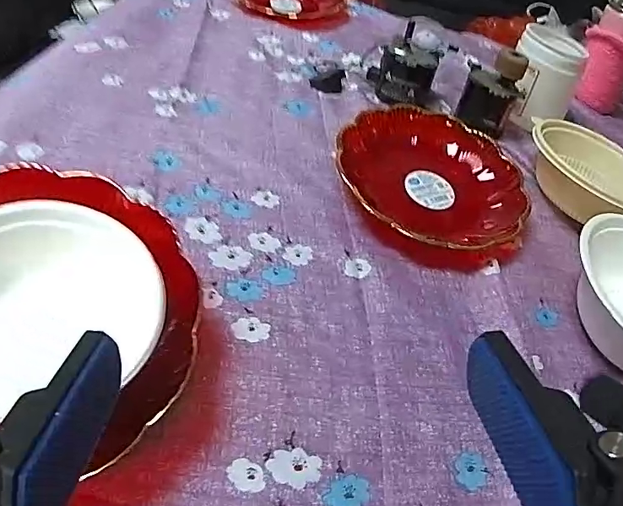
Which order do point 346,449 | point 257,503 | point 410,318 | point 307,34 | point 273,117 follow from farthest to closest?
1. point 307,34
2. point 273,117
3. point 410,318
4. point 346,449
5. point 257,503

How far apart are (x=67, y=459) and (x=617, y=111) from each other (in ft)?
2.606

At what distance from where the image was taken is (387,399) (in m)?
0.283

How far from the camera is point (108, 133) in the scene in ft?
1.285

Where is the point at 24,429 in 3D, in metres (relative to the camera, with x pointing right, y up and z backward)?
(-0.050, -0.033, -0.079)

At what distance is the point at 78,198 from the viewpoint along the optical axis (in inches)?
11.04

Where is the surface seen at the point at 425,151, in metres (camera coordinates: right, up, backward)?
(0.101, 0.087, -0.441)

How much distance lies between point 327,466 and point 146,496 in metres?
0.090

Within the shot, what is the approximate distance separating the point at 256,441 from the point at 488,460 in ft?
0.421

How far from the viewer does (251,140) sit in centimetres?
42.8

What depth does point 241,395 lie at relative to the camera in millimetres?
267

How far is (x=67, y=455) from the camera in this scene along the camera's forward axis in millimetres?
85

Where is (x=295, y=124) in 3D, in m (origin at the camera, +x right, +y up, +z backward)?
(-0.014, 0.115, -0.458)

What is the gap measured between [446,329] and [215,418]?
157 mm

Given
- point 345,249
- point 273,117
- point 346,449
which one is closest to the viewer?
point 346,449

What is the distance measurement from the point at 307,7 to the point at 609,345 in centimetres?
58.3

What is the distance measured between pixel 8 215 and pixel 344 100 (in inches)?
13.94

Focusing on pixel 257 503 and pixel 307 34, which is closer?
pixel 257 503

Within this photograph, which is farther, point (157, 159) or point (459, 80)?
point (459, 80)

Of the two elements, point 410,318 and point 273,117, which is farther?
point 273,117

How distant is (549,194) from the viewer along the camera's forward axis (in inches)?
17.03

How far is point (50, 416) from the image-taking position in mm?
83

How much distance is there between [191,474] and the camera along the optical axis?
230mm
